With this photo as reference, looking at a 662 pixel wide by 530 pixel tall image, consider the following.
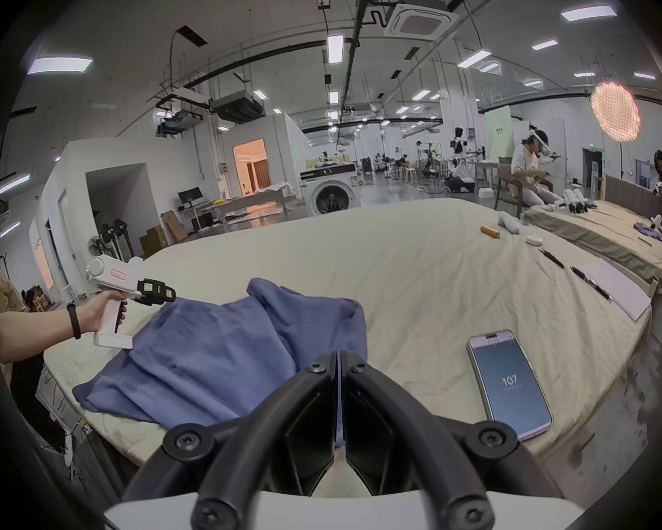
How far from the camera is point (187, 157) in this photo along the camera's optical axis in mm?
5197

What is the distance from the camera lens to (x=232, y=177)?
6.464m

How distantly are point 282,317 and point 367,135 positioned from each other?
8.604 meters

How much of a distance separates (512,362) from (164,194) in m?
6.732

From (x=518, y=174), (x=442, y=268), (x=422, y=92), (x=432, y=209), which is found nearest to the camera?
(x=442, y=268)

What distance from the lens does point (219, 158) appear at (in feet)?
19.353

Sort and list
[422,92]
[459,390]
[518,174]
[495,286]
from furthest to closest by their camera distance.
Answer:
[422,92]
[518,174]
[495,286]
[459,390]

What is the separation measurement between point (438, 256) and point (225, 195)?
7324 mm

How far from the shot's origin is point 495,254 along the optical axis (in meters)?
0.416

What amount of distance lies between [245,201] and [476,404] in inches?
91.93

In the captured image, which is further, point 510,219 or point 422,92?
point 422,92

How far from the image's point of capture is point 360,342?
275mm

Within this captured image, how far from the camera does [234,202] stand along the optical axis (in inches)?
81.55

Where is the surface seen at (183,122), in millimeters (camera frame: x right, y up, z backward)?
(-4379, 4091, -4316)

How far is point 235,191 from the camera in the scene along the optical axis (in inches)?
262.19

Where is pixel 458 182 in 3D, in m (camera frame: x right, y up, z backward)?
(2.871, 1.865, -3.997)

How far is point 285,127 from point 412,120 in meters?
4.851

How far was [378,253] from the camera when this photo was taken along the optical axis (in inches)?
21.66

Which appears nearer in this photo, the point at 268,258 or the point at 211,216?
the point at 268,258

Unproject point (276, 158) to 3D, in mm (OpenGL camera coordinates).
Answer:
(-1833, 3506, -6381)

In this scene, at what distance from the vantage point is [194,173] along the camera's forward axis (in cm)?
559.0

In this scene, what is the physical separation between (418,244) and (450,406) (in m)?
0.450

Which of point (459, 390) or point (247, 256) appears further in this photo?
point (247, 256)
